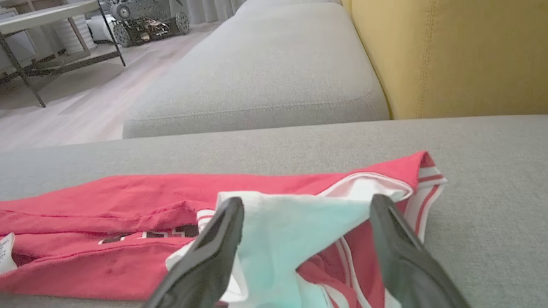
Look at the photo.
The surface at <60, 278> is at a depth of 24.1cm.
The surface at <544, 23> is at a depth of 42.1cm.
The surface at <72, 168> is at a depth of 43.2cm.
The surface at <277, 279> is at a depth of 15.0cm.
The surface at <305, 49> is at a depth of 79.3cm.
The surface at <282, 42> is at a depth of 85.6cm.
